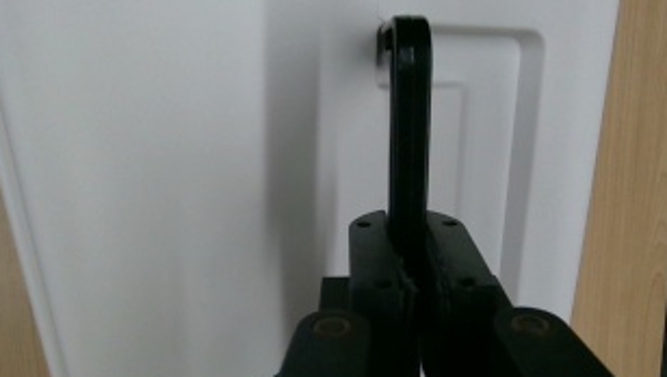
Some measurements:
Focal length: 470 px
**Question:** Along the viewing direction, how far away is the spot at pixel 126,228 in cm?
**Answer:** 27.6 centimetres

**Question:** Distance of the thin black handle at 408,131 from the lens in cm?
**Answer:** 9.3 centimetres

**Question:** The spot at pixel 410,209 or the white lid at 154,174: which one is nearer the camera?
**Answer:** The spot at pixel 410,209

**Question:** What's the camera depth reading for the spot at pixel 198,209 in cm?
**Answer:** 28.5 centimetres

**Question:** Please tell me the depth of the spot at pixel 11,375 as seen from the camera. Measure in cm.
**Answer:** 26.7 centimetres

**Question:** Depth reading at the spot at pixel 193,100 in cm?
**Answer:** 27.9 centimetres

